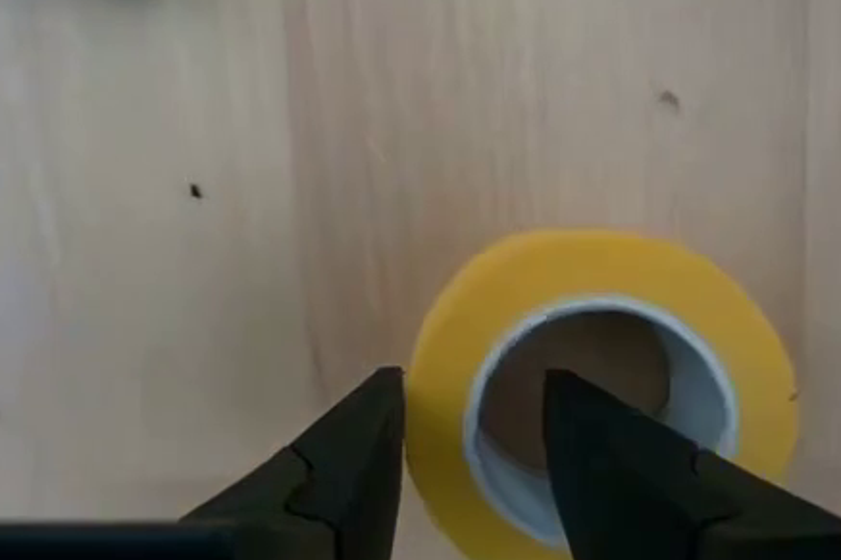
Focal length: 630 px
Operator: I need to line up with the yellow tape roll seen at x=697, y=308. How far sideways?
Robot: Right by 3.2 centimeters.
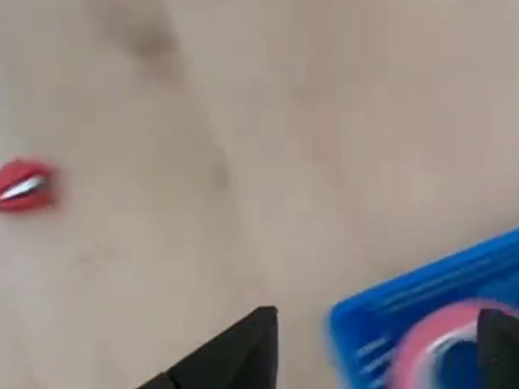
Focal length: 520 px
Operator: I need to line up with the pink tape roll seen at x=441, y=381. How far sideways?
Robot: Right by 3.1 centimeters.
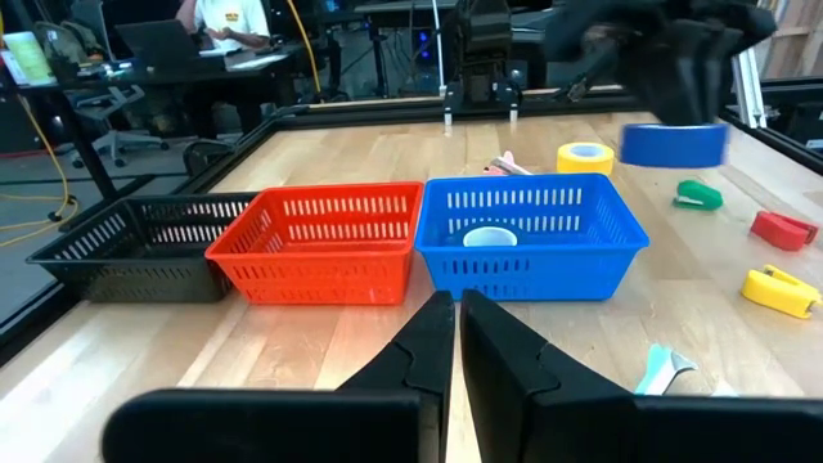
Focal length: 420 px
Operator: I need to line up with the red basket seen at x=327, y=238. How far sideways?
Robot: Left by 9.7 centimeters.
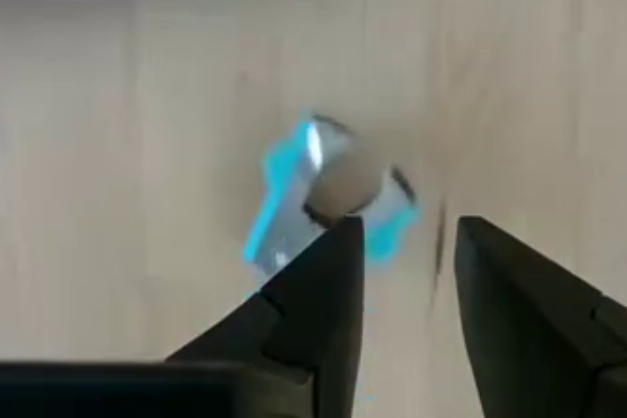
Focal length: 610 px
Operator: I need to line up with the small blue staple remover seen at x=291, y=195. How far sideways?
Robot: Left by 3.0 centimeters.
